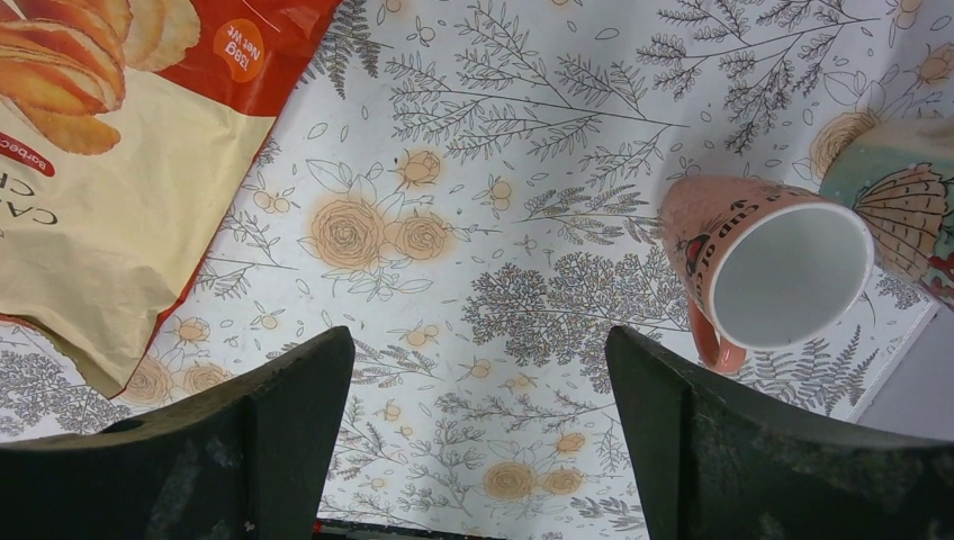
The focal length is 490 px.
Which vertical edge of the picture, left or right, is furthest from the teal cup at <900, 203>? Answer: left
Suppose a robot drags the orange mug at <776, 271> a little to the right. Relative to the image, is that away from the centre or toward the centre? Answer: away from the centre
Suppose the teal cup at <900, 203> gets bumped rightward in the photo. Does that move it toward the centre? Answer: no
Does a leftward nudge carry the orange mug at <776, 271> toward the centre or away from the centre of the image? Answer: toward the centre
